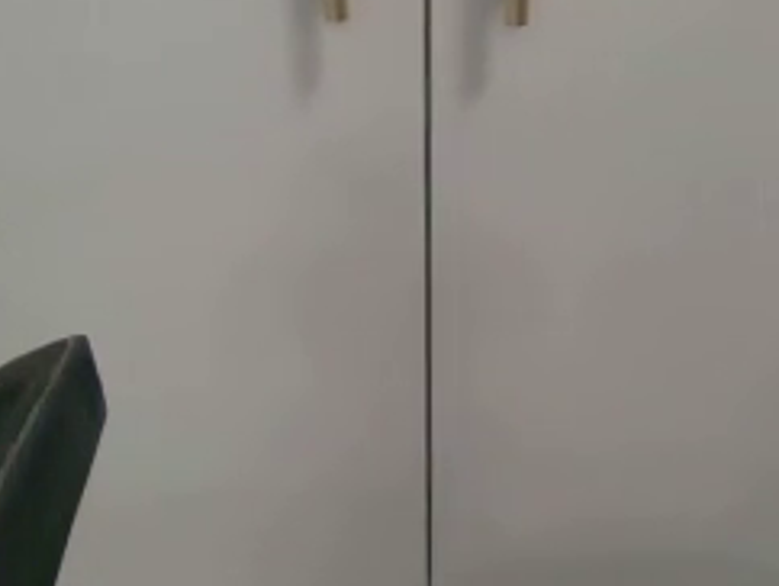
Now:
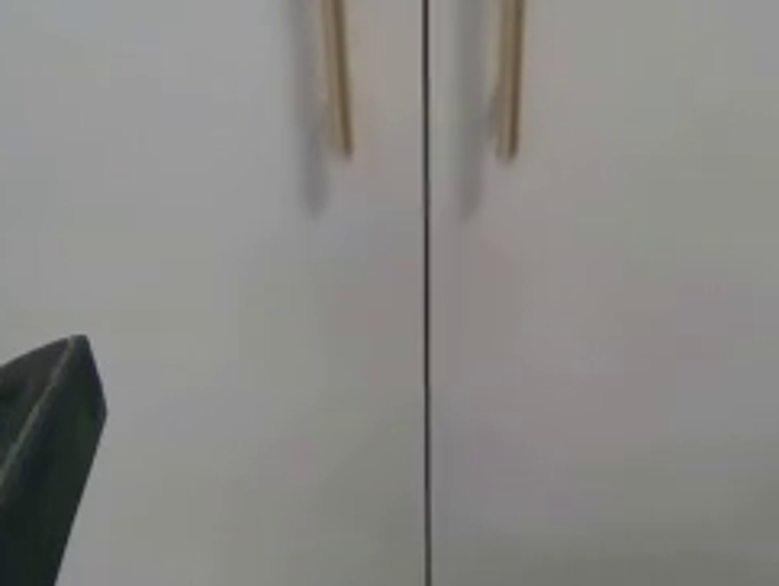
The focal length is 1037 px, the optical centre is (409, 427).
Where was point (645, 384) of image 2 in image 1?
[661, 296]
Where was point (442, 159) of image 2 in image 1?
[445, 37]
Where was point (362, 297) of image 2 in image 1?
[358, 197]
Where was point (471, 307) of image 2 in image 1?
[475, 208]
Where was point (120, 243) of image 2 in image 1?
[98, 135]
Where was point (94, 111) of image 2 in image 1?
out of view
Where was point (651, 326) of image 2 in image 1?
[669, 229]
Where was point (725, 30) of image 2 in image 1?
out of view
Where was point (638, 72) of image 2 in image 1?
out of view
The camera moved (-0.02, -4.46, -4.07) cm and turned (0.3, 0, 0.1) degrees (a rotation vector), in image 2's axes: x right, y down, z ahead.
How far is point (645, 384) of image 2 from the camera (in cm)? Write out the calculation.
Match in image 1: (661, 296)
Lens distortion: small
Without the rotation = (661, 296) rotated by (-0.3, 0, -0.1) degrees = (661, 301)
Shift in y = 301 - 384 = -83 px
Pixels from centre = 301 - 427 = -126 px
Depth = (focal length * move down - pixels from centre * move ahead) / shift = (1037 * (-4.46) - (-126) * (-4.07)) / (-83) = (-4625.02 - 512.82) / (-83) = -5137.84 / (-83) = 61.9 cm
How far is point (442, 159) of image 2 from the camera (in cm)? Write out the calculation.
Match in image 1: (445, 37)
Lens distortion: small
Without the rotation = (445, 37) rotated by (-0.3, 0, -0.1) degrees = (444, 43)
Shift in y = 43 - 159 = -116 px
Pixels from centre = 43 - 427 = -384 px
Depth = (focal length * move down - pixels from centre * move ahead) / shift = (1037 * (-4.46) - (-384) * (-4.07)) / (-116) = (-4625.02 - 1562.88) / (-116) = -6187.9 / (-116) = 53.3 cm
